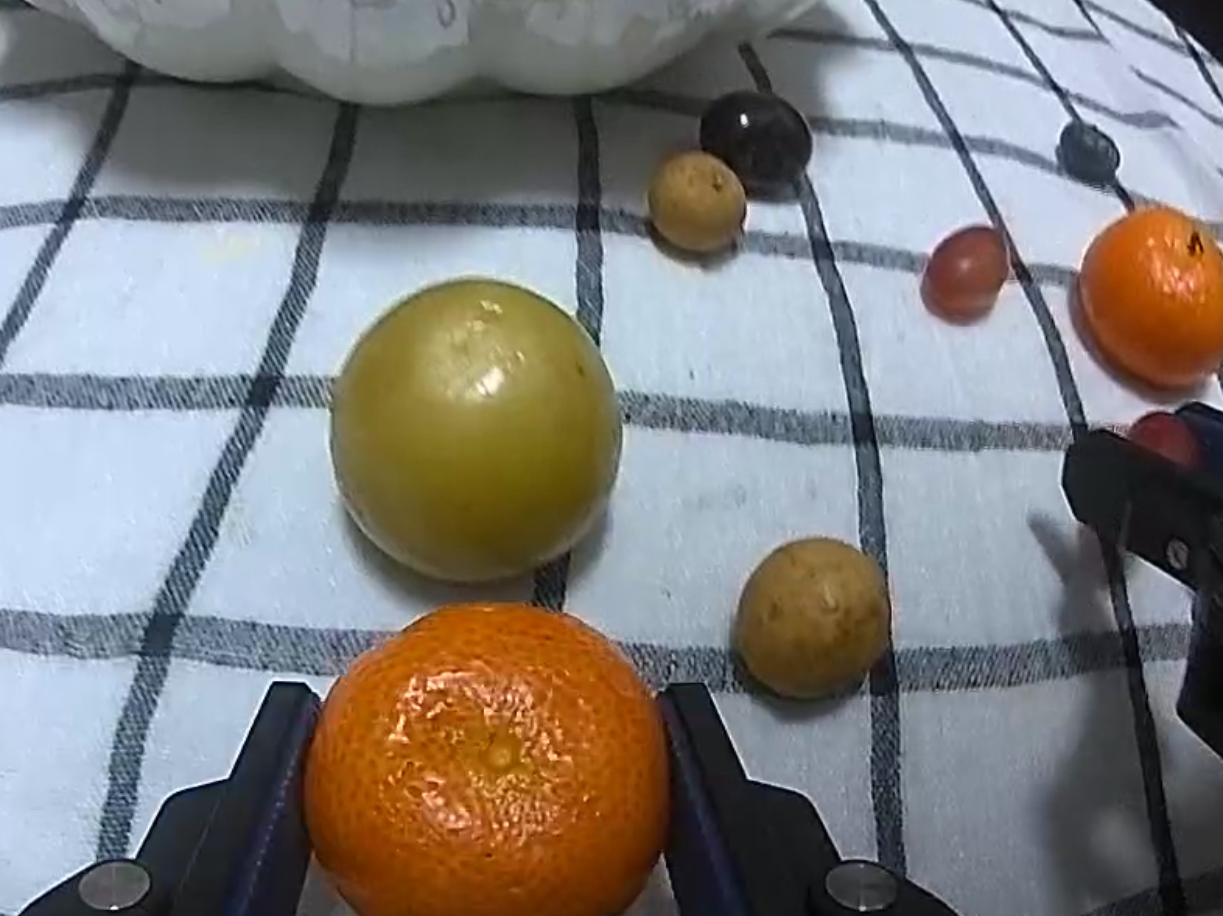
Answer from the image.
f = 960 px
In the real world, how wide is the round yellow-green fruit? No need to be exact.
about 45 millimeters

how far is it the dimpled orange mandarin at (490, 784) to the round yellow-green fruit at (478, 430)
No need to be exact.
about 58 millimeters

I need to know which is nearer the camera, the round yellow-green fruit or the dimpled orange mandarin.
the dimpled orange mandarin

